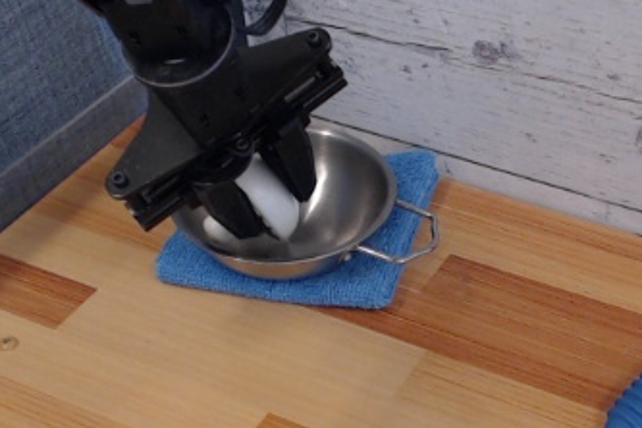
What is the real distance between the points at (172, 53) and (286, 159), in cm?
8.2
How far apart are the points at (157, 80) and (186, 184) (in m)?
0.064
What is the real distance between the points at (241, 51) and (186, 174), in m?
0.053
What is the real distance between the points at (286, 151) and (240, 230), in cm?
4.2
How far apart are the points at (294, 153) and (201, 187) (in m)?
0.041
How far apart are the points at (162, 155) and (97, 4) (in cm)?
6.9
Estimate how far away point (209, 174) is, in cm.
45.4
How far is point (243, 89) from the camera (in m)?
0.429
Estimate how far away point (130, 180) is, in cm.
44.0
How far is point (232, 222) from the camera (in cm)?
47.8
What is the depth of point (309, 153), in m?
0.478
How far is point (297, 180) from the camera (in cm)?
48.7
